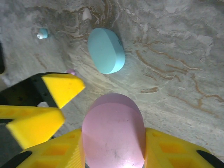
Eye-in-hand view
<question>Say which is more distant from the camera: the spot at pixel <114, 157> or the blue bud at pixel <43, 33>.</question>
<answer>The blue bud at pixel <43, 33>.</answer>
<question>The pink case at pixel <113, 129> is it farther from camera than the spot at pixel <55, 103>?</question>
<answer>No.</answer>
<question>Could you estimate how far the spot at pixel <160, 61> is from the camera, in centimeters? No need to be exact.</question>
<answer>15 cm.</answer>
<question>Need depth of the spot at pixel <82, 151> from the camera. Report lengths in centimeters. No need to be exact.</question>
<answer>8 cm.</answer>
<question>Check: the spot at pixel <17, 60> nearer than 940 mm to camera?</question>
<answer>Yes.</answer>
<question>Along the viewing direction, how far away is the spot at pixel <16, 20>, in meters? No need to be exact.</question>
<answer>0.40 m.</answer>
